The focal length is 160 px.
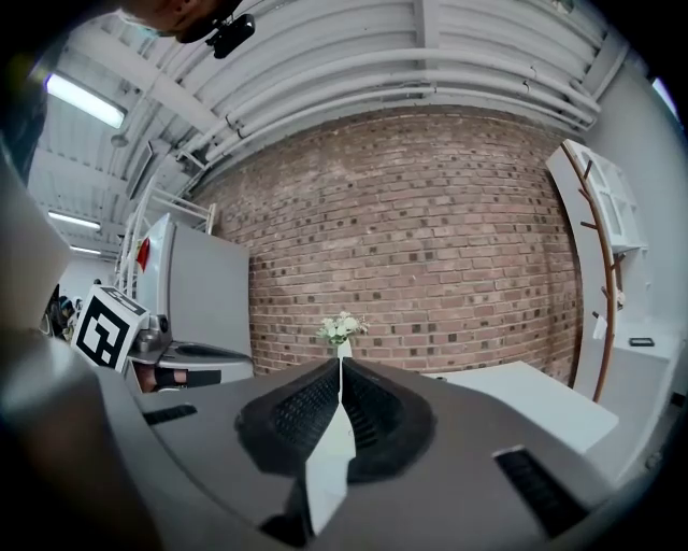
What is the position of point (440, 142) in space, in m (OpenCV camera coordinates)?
(0.609, -0.847, 0.754)

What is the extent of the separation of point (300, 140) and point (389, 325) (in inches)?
58.08

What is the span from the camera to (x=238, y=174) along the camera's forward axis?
47.90 inches

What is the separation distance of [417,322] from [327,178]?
3.239 ft

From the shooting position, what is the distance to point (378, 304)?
2.585 feet

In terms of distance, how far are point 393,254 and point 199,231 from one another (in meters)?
0.972

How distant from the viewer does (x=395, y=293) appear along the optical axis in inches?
30.35

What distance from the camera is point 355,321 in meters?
0.731

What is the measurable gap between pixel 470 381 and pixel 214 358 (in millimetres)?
869

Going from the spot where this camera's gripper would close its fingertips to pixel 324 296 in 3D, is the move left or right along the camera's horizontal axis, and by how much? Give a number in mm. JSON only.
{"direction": "left", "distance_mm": 97}

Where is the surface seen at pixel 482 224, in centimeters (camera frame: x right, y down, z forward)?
(72.1, -27.5, 66.9)

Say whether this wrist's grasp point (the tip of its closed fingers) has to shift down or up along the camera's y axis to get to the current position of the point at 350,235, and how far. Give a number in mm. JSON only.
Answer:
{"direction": "up", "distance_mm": 281}

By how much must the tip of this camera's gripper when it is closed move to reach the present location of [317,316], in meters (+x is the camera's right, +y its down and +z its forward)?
(-0.134, 0.165, 0.763)

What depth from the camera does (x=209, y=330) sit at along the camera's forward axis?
0.643 m

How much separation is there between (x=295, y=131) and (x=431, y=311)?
5.490 ft

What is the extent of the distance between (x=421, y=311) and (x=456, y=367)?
34.3cm

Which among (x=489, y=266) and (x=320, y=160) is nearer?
(x=489, y=266)

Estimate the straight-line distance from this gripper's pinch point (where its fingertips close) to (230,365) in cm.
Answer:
12.6

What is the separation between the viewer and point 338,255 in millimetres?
869

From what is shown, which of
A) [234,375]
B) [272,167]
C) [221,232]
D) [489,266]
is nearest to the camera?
[234,375]

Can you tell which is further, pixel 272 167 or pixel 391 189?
pixel 272 167

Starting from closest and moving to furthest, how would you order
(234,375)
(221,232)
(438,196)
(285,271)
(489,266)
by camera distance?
(234,375), (489,266), (438,196), (285,271), (221,232)

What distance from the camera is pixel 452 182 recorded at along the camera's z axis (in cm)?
72.6

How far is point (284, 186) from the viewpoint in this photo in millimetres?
1025

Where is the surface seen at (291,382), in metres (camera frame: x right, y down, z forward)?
(-0.026, 0.052, 0.071)

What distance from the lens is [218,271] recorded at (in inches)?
28.87

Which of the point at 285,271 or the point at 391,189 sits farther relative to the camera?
the point at 285,271
